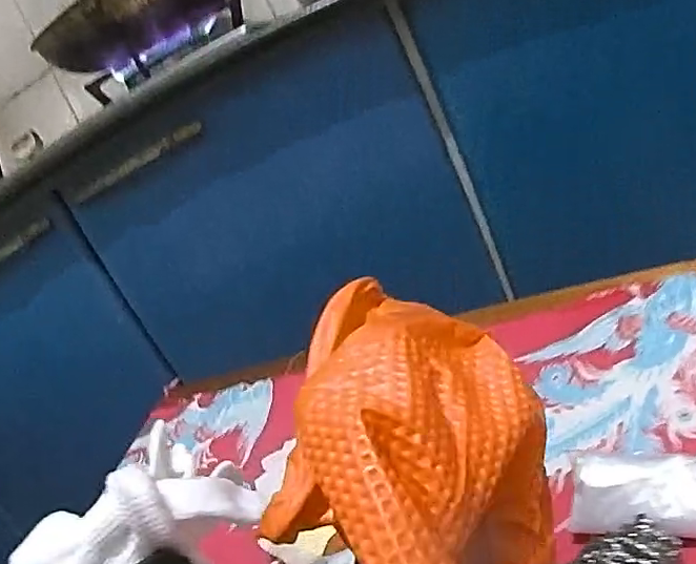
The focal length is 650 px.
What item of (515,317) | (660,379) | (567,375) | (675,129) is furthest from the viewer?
(675,129)

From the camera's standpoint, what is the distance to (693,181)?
0.639 m

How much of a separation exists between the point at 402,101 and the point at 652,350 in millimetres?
369

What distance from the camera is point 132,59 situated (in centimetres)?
77.8

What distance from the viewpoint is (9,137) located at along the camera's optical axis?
1.101 meters

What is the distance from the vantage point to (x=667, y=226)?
2.173 feet

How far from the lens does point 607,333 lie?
36.1 centimetres

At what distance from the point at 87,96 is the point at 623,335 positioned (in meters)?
1.034

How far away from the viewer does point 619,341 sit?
349mm

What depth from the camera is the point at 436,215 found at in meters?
0.656

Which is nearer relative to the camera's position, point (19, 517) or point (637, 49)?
point (637, 49)

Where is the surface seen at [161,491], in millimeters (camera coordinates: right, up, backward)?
(-55, -58, -173)

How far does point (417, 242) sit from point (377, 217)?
5.0cm

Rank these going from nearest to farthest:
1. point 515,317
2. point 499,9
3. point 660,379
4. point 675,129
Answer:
point 660,379
point 515,317
point 499,9
point 675,129

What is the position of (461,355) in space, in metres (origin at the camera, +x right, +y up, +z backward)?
(0.021, -0.014, -0.118)

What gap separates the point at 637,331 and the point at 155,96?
0.480 metres

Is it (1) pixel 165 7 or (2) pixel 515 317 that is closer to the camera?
(2) pixel 515 317

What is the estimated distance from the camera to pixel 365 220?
0.657m

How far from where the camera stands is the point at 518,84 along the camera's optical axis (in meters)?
0.599

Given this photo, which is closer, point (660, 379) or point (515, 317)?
point (660, 379)

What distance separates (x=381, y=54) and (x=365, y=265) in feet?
0.719

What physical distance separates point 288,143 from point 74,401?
40.6 centimetres

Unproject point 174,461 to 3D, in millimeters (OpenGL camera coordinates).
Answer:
(-60, -59, -207)
